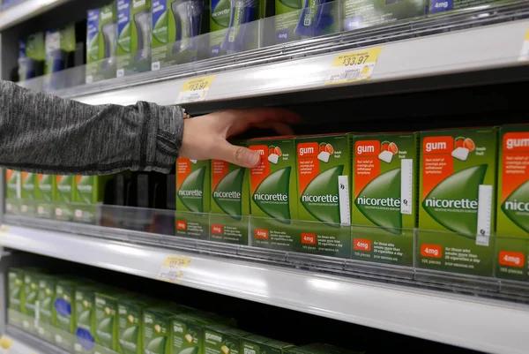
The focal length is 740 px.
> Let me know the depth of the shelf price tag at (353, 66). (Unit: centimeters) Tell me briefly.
Approximately 66.3 centimetres.
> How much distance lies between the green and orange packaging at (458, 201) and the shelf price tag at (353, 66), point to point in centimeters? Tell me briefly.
My estimate is 14.9 centimetres.
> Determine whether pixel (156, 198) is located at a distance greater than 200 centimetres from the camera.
No.
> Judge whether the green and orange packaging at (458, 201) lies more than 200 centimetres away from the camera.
No.
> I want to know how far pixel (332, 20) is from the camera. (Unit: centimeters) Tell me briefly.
Pixel (332, 20) sits about 71.5 centimetres away.
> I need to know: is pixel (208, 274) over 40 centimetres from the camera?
Yes.
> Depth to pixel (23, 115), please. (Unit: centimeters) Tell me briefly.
The depth is 81.0 centimetres.
